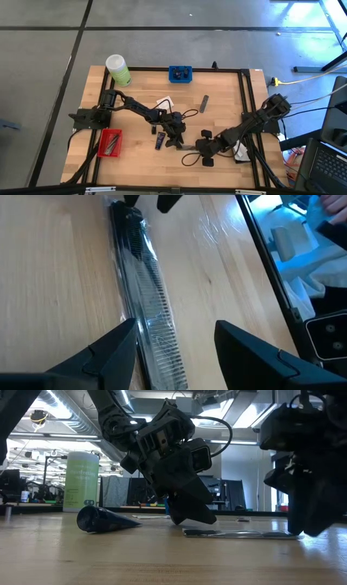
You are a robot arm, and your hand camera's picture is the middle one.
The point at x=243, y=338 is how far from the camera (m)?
It's roughly 0.086 m from the lens.
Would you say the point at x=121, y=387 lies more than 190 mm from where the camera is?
nope
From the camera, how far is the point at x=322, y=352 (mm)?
Somewhere near 259 mm.
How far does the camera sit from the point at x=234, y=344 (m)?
About 0.087 m.
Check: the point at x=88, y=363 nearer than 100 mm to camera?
yep
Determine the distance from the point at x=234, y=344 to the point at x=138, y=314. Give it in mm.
roughly 58 mm
